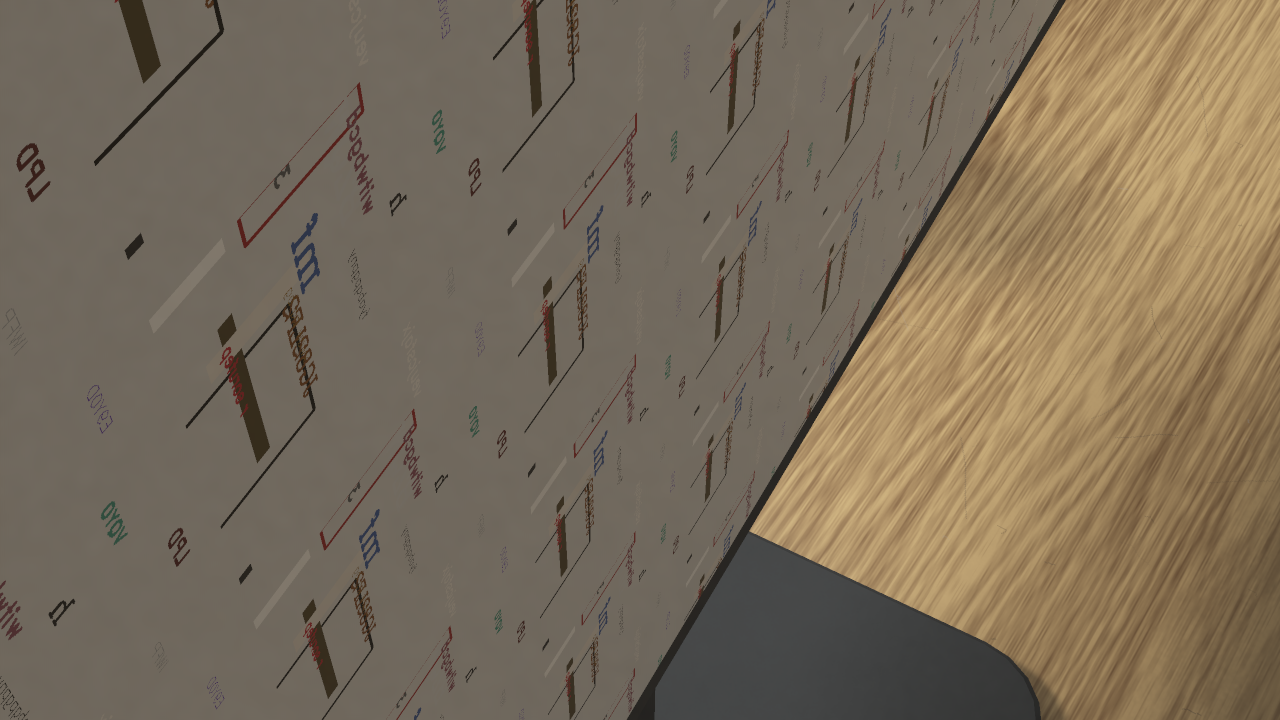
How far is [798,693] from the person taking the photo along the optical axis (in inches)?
20.84

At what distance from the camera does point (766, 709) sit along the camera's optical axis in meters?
0.53

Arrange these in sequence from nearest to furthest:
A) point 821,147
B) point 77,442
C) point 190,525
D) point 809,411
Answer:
1. point 77,442
2. point 190,525
3. point 821,147
4. point 809,411

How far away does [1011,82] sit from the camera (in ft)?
1.74

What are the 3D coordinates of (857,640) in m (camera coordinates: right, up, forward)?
(0.063, -0.081, 0.539)

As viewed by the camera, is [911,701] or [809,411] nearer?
[809,411]

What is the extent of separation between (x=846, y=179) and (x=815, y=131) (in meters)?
0.04

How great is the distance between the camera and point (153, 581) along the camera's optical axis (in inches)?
7.36

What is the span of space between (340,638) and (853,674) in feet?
1.03

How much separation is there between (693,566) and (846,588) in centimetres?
15.0

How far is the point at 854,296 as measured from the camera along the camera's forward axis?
0.45m

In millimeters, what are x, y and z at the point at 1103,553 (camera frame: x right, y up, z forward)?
(141, -59, 568)

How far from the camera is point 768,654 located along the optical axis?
21.12 inches

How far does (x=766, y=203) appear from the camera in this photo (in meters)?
0.34

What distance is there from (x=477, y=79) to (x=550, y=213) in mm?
39

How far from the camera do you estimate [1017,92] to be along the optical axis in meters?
0.68

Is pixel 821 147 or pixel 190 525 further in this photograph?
pixel 821 147

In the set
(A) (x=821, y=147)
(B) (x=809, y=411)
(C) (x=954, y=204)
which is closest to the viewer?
(A) (x=821, y=147)

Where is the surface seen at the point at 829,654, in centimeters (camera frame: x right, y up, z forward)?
(5.4, -8.5, 53.7)

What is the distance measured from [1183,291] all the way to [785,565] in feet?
0.59

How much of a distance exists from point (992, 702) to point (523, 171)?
34.0 centimetres

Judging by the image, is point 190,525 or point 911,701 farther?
point 911,701

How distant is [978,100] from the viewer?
0.49 metres
